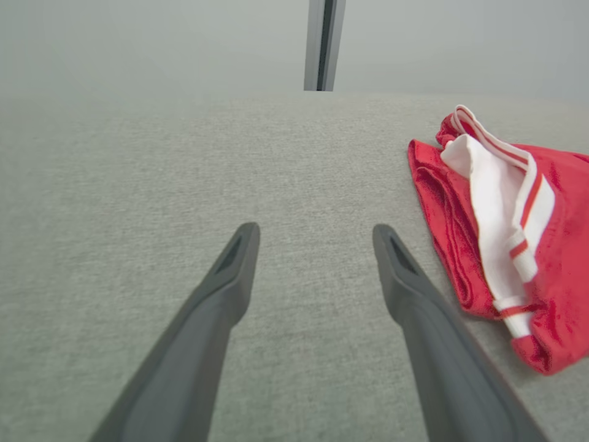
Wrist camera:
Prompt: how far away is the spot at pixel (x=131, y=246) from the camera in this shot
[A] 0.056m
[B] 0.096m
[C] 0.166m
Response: [C] 0.166m

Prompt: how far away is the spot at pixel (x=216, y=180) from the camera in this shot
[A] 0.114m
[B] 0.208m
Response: [B] 0.208m

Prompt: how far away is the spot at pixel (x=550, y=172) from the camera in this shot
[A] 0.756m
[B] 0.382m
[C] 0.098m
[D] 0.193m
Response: [D] 0.193m

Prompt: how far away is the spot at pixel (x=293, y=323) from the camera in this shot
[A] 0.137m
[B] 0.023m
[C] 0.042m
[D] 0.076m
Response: [A] 0.137m

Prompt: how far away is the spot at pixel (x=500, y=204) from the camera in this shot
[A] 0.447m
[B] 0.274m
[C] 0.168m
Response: [C] 0.168m

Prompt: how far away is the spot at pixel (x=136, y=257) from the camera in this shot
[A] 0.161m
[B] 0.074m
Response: [A] 0.161m

